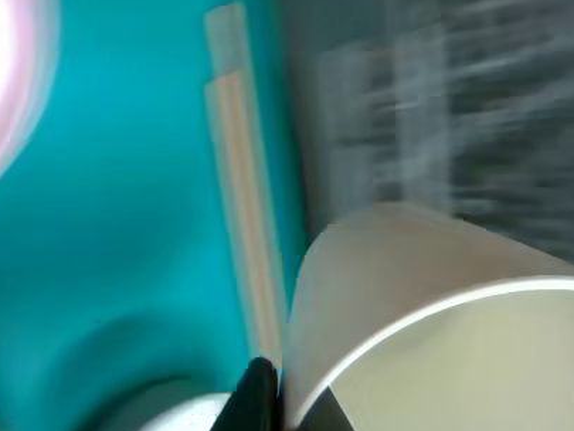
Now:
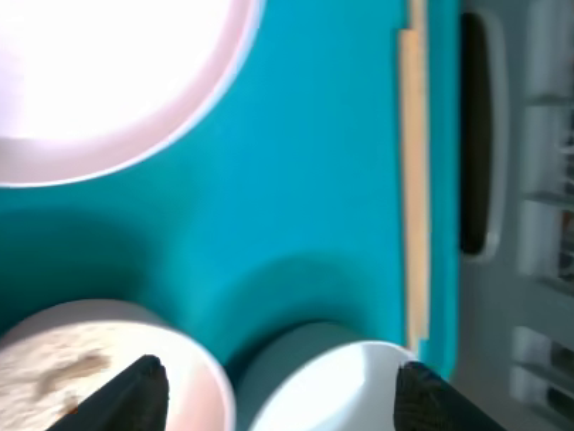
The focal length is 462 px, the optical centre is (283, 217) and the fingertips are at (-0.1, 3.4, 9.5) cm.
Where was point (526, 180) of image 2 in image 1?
[340, 204]
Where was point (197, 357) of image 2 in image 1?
out of view
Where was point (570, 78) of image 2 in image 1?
[365, 121]
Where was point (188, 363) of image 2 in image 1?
out of view
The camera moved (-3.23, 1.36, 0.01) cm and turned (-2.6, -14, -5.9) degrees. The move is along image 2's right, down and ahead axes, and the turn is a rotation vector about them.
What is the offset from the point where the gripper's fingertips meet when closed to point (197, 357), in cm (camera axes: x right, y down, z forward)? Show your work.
In image 1: out of view, so can't triangulate
Depth by eye ≈ 20.6 cm
Right of the camera = (x − centre x) × depth ÷ focal length = (197 − 283) × 20.6 ÷ 462 = -3.8 cm
Down from the camera = (y − centre y) × depth ÷ focal length = (357 − 217) × 20.6 ÷ 462 = 6.2 cm
From the fingertips = (right, down, depth) − fingertips = (-3.8, 6.2, 20.6) − (-0.1, 3.4, 9.5) = (-3.7, 2.8, 11.1) cm
Between the fingers? no
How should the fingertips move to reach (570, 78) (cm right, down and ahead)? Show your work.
In image 1: (365, 121)
Lens distortion: small
Without the rotation = (365, 121) rotated by (2.6, 14, 5.9) degrees = (503, 106)
Parallax in x = 503 − 570 = -67 px
Pixels from centre = 503 − 283 = 220 px
Depth = (focal length × move right − pixels from centre × move ahead) ÷ parallax = (462 × (-3.23) − 220 × 0.01) ÷ (-67) = (-1492.26 − 2.2) ÷ (-67) = -1494.46 ÷ (-67) = 22.3 cm
Right of the camera ≈ 14.1 cm
Down from the camera ≈ -6.7 cm
From the fingertips = (right, down, depth) − fingertips = (14.1, -6.7, 22.3) − (-0.1, 3.4, 9.5) = (14.2, -10.1, 12.8) cm
Between the fingers? no
